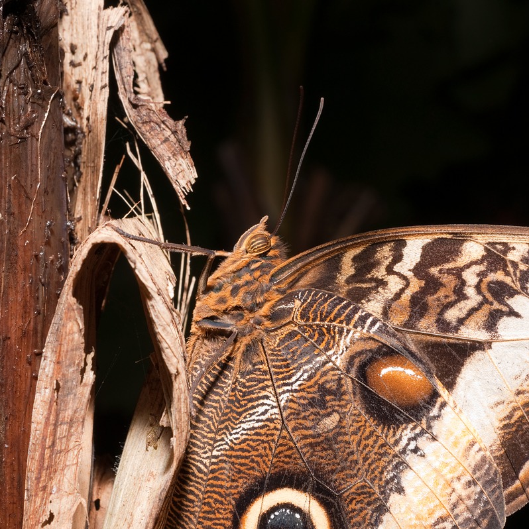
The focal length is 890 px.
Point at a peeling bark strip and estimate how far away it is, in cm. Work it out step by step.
Position in the image: (151, 102)
Edge pixels: (126, 24), (187, 207)
Apparent size = sqrt((187 - 126)**2 + (207 - 24)**2) = 193 px
Real size ~ 3.2 cm
Distance from the camera = focal length * real size / apparent size = 890 * 3.2 / 193 = 14.8 cm
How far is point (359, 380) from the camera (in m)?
0.150
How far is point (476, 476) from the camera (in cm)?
14.7
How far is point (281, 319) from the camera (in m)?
0.154
